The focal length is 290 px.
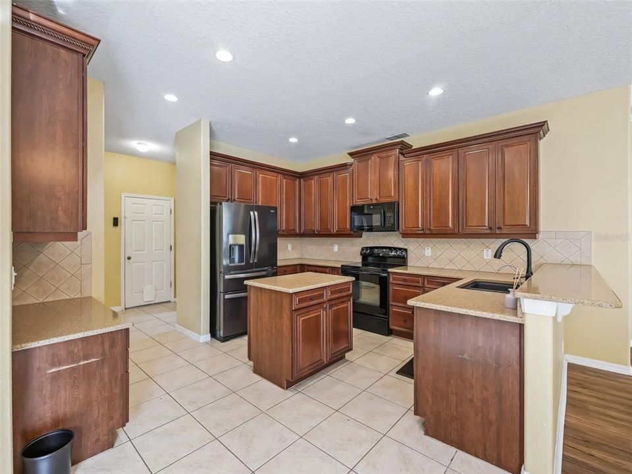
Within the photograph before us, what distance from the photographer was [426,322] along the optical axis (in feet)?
6.37

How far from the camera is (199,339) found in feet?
12.1

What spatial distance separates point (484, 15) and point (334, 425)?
2978 millimetres

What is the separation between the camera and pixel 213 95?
10.1ft

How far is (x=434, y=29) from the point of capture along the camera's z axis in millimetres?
2053

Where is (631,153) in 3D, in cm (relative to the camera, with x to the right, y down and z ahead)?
(311, -82, 288)

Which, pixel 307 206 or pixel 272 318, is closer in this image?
pixel 272 318

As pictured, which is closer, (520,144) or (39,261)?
(39,261)

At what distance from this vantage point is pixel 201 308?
3.69m

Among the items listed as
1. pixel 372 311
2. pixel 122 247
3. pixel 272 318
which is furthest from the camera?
pixel 122 247

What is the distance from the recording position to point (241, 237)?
3.90 metres

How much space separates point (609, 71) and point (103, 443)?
485 cm

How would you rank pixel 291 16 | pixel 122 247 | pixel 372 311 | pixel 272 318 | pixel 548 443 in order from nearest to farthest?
pixel 548 443, pixel 291 16, pixel 272 318, pixel 372 311, pixel 122 247

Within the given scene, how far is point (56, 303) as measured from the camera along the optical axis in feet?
7.33

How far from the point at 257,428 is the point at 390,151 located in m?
3.68

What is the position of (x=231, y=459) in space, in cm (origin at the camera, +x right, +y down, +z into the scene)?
(-51, 135, 176)

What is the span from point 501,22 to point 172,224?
18.9 feet

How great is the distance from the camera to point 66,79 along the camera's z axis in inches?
70.3

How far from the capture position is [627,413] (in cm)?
222

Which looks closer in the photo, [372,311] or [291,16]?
[291,16]

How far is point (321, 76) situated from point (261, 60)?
560 mm

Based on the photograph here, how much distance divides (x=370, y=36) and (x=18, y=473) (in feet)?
10.8

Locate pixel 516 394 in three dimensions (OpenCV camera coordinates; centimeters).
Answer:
(111, 88, 162)
